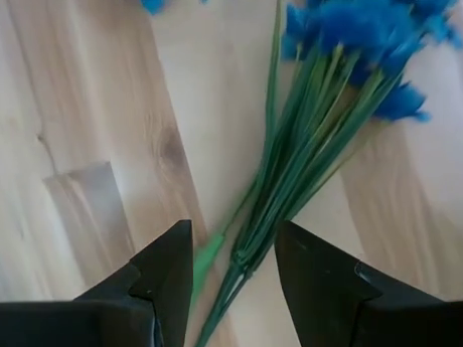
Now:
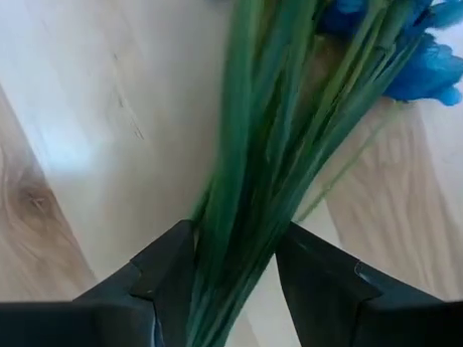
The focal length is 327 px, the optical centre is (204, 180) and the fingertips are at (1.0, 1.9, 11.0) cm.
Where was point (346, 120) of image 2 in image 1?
[344, 132]
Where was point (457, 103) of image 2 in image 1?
[429, 121]
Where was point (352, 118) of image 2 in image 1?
[349, 131]
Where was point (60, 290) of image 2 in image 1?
[178, 206]
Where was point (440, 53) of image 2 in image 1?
[410, 87]
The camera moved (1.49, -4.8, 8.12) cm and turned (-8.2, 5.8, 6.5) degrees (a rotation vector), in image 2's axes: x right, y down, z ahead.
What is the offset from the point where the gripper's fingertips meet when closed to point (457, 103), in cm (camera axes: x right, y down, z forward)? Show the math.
Match in image 1: (429, 121)
Lens distortion: small
Corrected for the turn = (429, 121) rotated by (8.2, -5.8, -6.5) degrees = (381, 53)
Disparity in x = 381 - 457 = -76 px
Pixels from centre = 381 - 204 = 177 px
Depth = (focal length * move right - pixels from centre * move ahead) / disparity = (327 * 1.49 - 177 * 8.12) / (-76) = (487.23 - 1437.24) / (-76) = -950.01 / (-76) = 12.5 cm
Right of the camera = (x - centre x) * depth / focal length = (457 - 204) * 12.5 / 327 = 9.7 cm
Down from the camera = (y - centre y) * depth / focal length = (103 - 180) * 12.5 / 327 = -2.9 cm
From the fingertips = (right, down, depth) - fingertips = (9.7, -2.9, 12.5) - (1.0, 1.9, 11.0) = (8.7, -4.8, 1.5) cm
Between the fingers? no
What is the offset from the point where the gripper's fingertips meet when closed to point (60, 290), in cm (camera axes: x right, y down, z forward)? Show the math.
Match in image 1: (178, 206)
Lens distortion: small
Corrected for the turn = (178, 206) rotated by (8.2, -5.8, -6.5) degrees = (145, 164)
Disparity in y = 164 - 290 = -126 px
Pixels from centre = 164 - 180 = -16 px
Depth = (focal length * move down - pixels from centre * move ahead) / disparity = (327 * (-4.8) - (-16) * 8.12) / (-126) = (-1569.6 - (-129.92)) / (-126) = -1439.68 / (-126) = 11.4 cm
Right of the camera = (x - centre x) * depth / focal length = (60 - 204) * 11.4 / 327 = -5.0 cm
Down from the camera = (y - centre y) * depth / focal length = (290 - 180) * 11.4 / 327 = 3.8 cm
From the fingertips = (right, down, depth) - fingertips = (-5.0, 3.8, 11.4) - (1.0, 1.9, 11.0) = (-6.0, 1.9, 0.4) cm
Between the fingers? no
